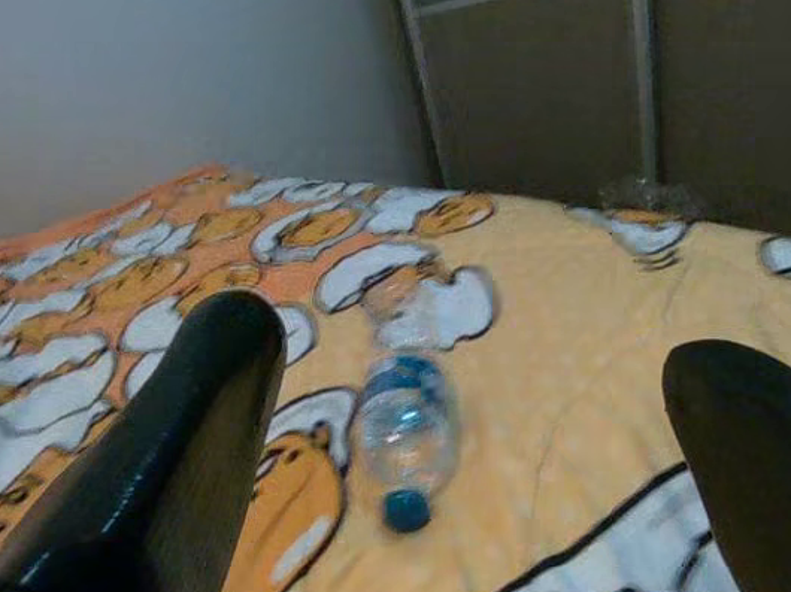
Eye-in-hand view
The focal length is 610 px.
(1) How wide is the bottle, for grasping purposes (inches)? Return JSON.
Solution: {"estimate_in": 2.6}
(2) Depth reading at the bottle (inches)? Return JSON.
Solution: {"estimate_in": 15.6}
